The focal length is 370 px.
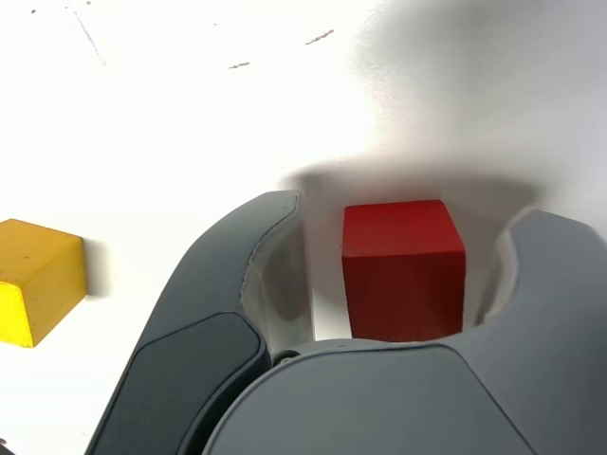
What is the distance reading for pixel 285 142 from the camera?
0.149 m

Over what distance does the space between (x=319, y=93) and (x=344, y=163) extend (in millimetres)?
29

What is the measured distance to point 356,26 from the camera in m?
0.125

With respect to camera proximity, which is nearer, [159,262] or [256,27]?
[256,27]

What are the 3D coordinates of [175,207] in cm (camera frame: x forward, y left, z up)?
(17.1, 5.8, 1.0)

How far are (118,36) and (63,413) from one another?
10.79 inches

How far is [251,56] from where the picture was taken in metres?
0.135

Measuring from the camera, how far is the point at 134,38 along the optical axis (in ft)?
0.450

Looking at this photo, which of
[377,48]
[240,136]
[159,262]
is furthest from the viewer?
[159,262]

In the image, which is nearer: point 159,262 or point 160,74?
point 160,74

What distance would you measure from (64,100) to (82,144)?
1.9 cm

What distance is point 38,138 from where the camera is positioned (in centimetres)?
16.3

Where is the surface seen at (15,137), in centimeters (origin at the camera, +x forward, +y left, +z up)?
(16.5, 12.8, 4.1)

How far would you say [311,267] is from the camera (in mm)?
178

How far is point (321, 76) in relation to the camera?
0.135 metres

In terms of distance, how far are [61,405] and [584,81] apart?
0.356 m

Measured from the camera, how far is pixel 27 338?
16.8 cm

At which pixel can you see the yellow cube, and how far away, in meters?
[33,281], 0.160 meters

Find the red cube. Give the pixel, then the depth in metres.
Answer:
(404, 266), 0.117 metres
